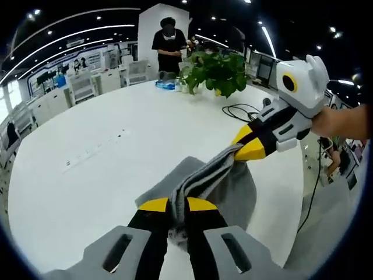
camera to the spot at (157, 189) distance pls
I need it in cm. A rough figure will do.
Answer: ~22 cm
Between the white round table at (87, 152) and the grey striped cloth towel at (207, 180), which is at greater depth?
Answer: The white round table
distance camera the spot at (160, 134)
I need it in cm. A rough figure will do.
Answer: ~40 cm
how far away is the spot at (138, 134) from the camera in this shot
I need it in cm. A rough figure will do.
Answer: ~39 cm
